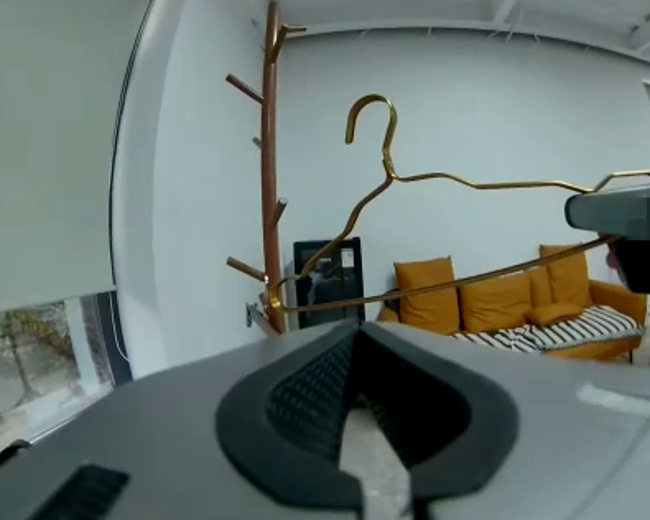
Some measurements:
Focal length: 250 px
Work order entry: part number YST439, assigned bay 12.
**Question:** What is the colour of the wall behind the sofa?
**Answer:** The wall behind the sofa is white.

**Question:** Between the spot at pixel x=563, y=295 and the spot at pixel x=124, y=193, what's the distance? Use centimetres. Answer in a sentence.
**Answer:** As the crow flies, the spot at pixel x=563, y=295 to the spot at pixel x=124, y=193 is 257.5 cm.

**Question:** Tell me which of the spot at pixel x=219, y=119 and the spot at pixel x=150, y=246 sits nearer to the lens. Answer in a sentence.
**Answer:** Measured from the camera, the closer of the spot at pixel x=219, y=119 and the spot at pixel x=150, y=246 is the spot at pixel x=150, y=246.

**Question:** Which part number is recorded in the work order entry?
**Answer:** YST439

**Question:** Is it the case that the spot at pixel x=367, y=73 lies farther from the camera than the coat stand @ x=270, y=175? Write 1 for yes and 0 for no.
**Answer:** 1

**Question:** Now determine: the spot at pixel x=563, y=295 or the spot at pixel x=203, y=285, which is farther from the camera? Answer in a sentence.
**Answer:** Between the spot at pixel x=563, y=295 and the spot at pixel x=203, y=285, the one lying at greater depth is the spot at pixel x=563, y=295.

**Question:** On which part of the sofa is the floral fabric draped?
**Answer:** The fabric is striped, not floral; it lies on the seat.

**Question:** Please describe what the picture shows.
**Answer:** The picture shows a gold-coloured clothes hanger in front of a gripper, with a brown coat stand, a sofa with cushions and a partly covered window in a bright room.

